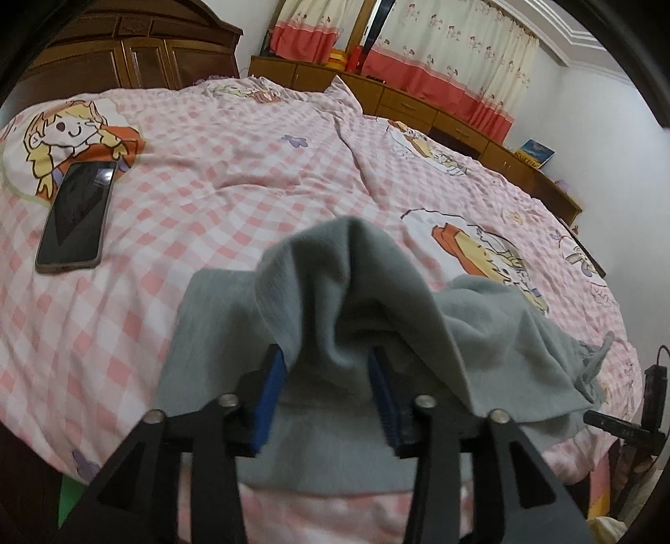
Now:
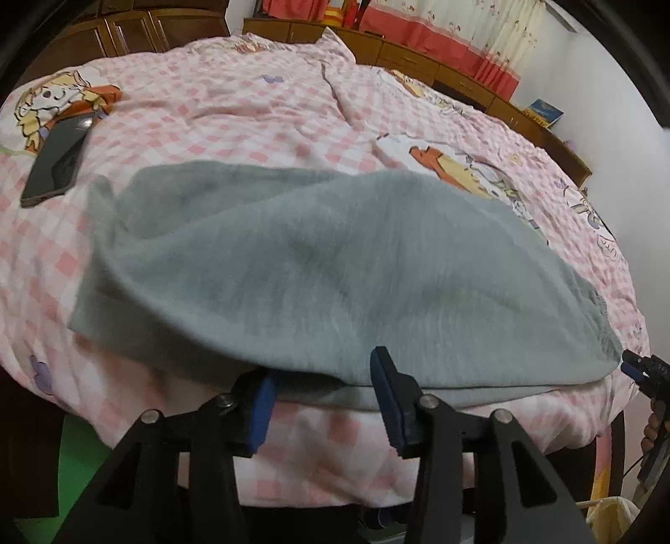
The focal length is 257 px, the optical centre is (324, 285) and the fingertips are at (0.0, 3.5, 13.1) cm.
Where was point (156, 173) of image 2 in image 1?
[218, 284]
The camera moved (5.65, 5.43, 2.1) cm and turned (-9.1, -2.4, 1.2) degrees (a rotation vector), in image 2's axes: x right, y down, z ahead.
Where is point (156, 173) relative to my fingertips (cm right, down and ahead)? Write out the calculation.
Same point in image 1: (218, 284)
Lens distortion: too large to triangulate
Depth ≈ 14.7 cm
Right of the camera ≈ -12.4 cm
Down from the camera ≈ -8.3 cm
From the fingertips = (right, down, depth) − fingertips = (-12.4, -8.3, 14.7) − (0.0, 3.5, 13.1) = (-12.4, -11.8, 1.6) cm
Between the fingers? no
